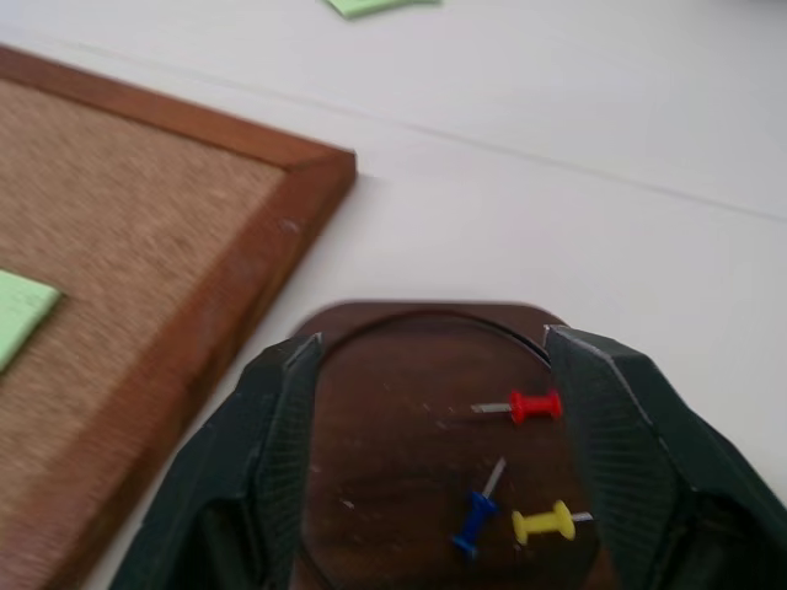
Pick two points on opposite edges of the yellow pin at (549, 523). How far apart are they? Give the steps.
Actual size ~ 1.4 cm
Opposite edges: (514, 529), (571, 520)
Size in the image = sqrt((571 - 514)**2 + (529 - 520)**2) = 58 px
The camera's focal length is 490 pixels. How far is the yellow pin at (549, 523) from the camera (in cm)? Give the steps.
Depth = focal length * actual size / size in the image = 490 * 1.4 / 58 = 11.8 cm
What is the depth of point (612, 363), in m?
0.077
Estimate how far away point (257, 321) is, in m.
0.153
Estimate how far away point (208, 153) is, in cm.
19.4
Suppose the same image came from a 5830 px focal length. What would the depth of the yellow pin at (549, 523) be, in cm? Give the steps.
Depth = focal length * actual size / size in the image = 5830 * 1.4 / 58 = 140.7 cm
